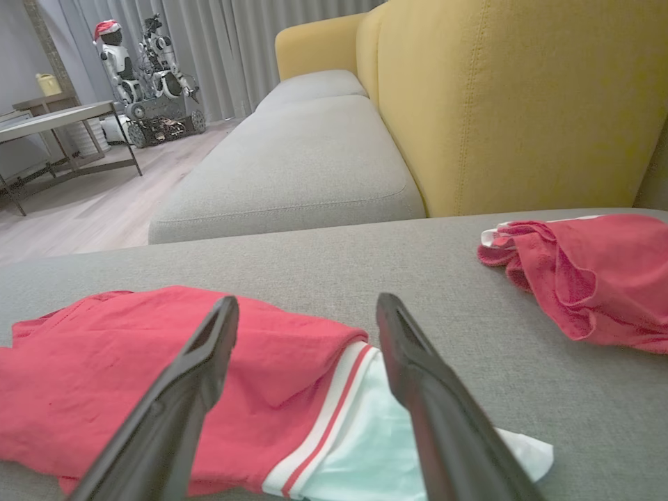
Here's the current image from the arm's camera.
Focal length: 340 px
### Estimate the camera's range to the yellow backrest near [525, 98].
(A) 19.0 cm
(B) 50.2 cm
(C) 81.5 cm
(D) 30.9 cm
B

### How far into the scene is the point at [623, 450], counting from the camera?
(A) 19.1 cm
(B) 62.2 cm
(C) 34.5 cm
A

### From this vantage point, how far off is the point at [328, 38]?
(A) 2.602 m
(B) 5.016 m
A

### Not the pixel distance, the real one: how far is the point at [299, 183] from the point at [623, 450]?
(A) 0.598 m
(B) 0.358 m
A

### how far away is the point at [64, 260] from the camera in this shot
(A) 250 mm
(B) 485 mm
B

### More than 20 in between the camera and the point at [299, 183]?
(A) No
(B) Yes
B

